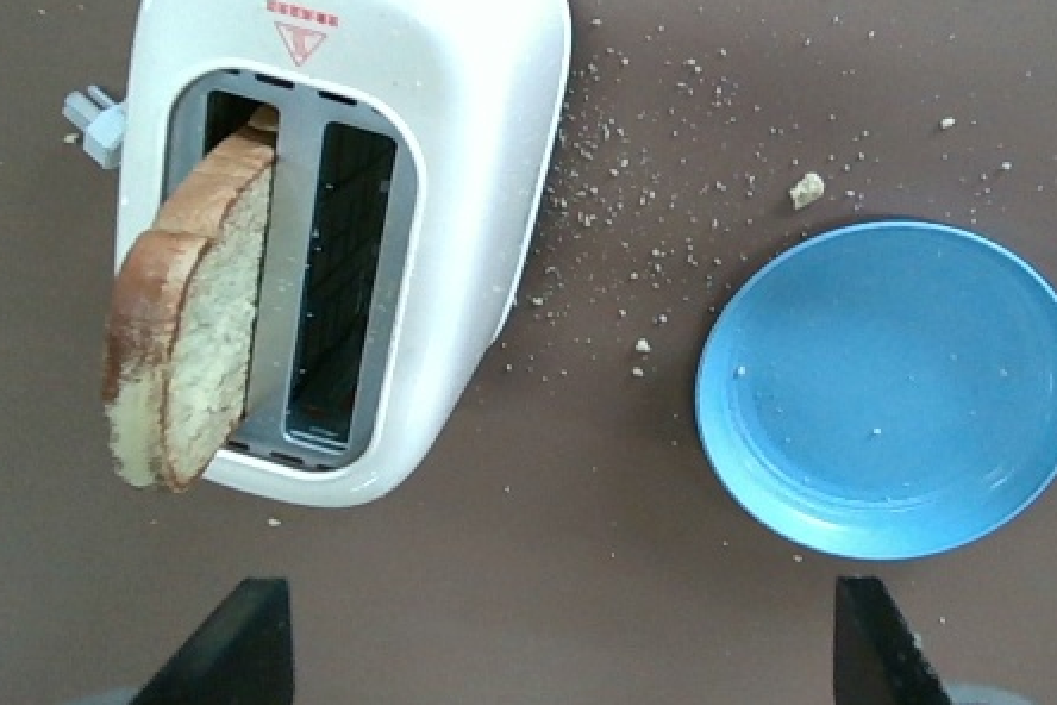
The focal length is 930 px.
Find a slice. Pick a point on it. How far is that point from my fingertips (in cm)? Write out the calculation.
Where the fingertips would meet: at (566, 597), depth ≈ 16.4 cm
Slice: at (189, 313), depth ≈ 27.4 cm
Ahead = object depth − fingertip depth = 27.4 − 16.4 = 11.0 cm
Right of the fingertips ≈ -12.0 cm
Down from the fingertips ≈ -4.3 cm
Straight-line distance = √(ahead² + right² + down²) = √(11.0² + (-12.0)² + (-4.3)²) = 16.8 cm
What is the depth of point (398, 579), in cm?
56.9
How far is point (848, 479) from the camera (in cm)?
51.2
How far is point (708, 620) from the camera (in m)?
0.560
